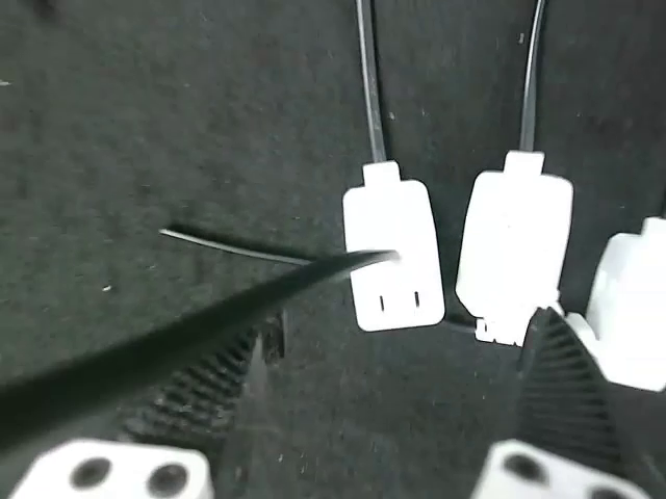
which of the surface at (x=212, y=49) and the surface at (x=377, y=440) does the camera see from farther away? surface at (x=377, y=440)
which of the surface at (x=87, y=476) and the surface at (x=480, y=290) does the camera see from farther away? surface at (x=480, y=290)
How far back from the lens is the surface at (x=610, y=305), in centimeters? 15.7
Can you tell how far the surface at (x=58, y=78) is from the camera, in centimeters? 16.7
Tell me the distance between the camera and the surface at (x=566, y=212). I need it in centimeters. 15.1
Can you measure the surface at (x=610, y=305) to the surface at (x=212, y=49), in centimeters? 15.8
